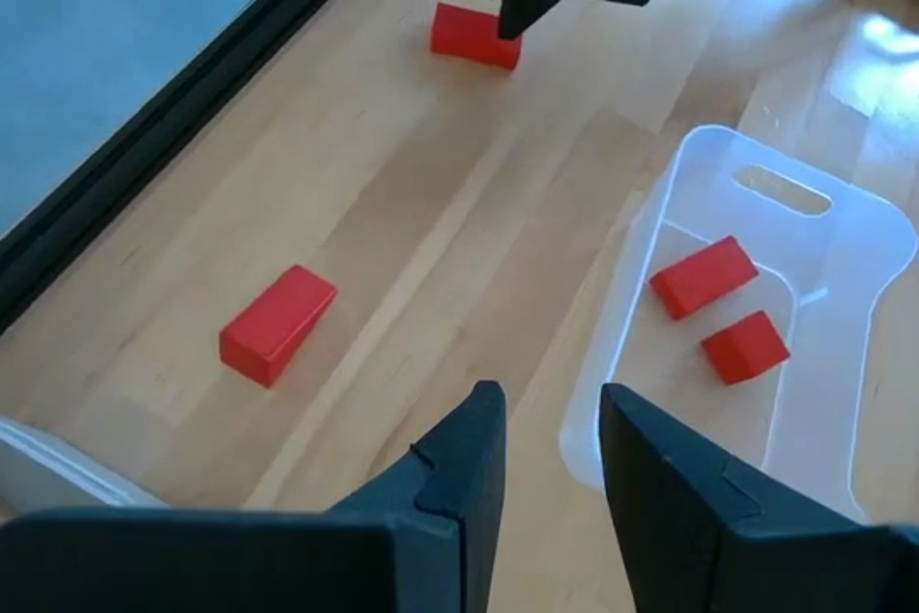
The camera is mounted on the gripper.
Does the red block at <264, 334> span more than 2 centimeters in width? Answer in JSON.
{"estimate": true}
In this photo, with respect to the red block at <264, 334>, does the red cube at <695, 281> appear left or right? Answer in JSON.
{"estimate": "right"}
Is the red cube at <695, 281> small enough across to fit between gripper fingers set to 6 centimeters? Answer in JSON.
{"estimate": true}
